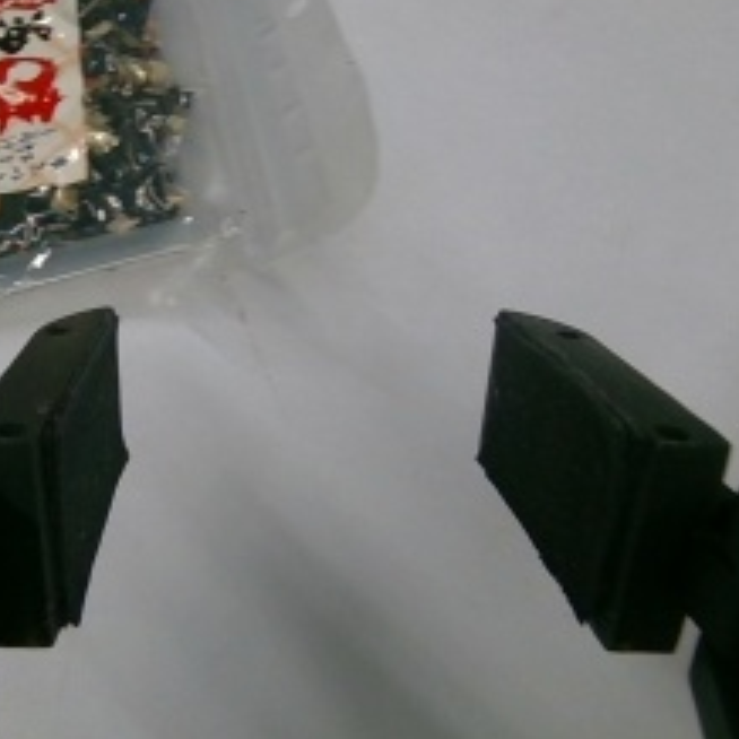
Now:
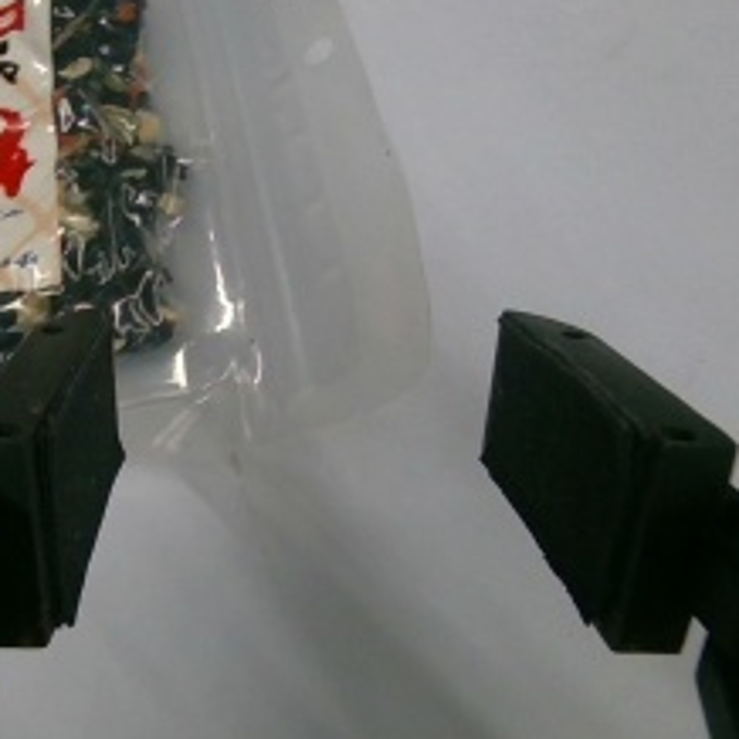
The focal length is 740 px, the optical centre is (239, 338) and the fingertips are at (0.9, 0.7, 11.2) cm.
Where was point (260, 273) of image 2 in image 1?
[250, 169]
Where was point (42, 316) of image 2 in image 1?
[71, 204]
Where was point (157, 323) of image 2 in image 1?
[166, 207]
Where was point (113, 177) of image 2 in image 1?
[129, 105]
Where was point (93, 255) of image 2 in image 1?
[113, 159]
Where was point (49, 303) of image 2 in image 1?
[77, 193]
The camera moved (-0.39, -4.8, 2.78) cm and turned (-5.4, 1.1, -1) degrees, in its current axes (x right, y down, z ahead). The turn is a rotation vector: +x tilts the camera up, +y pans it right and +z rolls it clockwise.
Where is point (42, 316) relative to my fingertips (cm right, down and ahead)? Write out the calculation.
Match in image 1: (71, 204)
Lens distortion: small
With the camera's turn undone = (71, 204) rotated by (5.4, -1.1, 1) degrees = (55, 127)
Shift in y = 127 - 316 = -189 px
Pixels from centre = 127 - 338 = -211 px
Depth = (focal length * move down - pixels from centre * move ahead) / shift = (740 * (-4.8) - (-211) * 2.78) / (-189) = (-3552 - (-586.58)) / (-189) = -2965.42 / (-189) = 15.7 cm
Right of the camera = (x - centre x) * depth / focal length = (42 - 239) * 15.7 / 740 = -4.2 cm
Down from the camera = (y - centre y) * depth / focal length = (316 - 338) * 15.7 / 740 = -0.5 cm
Offset = (right, down, depth) - fingertips = (-4.2, -0.5, 15.7) - (0.9, 0.7, 11.2) = (-5.1, -1.2, 4.5) cm
Between the fingers? no
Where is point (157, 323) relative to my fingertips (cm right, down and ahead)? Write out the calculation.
Match in image 1: (166, 207)
Lens distortion: small
With the camera's turn undone = (166, 207) rotated by (5.4, -1.1, 1) degrees = (153, 132)
Shift in y = 132 - 323 = -191 px
Pixels from centre = 132 - 338 = -206 px
Depth = (focal length * move down - pixels from centre * move ahead) / shift = (740 * (-4.8) - (-206) * 2.78) / (-191) = (-3552 - (-572.68)) / (-191) = -2979.32 / (-191) = 15.6 cm
Right of the camera = (x - centre x) * depth / focal length = (157 - 239) * 15.6 / 740 = -1.7 cm
Down from the camera = (y - centre y) * depth / focal length = (323 - 338) * 15.6 / 740 = -0.3 cm
Offset = (right, down, depth) - fingertips = (-1.7, -0.3, 15.6) - (0.9, 0.7, 11.2) = (-2.6, -1.0, 4.4) cm
Between the fingers? no
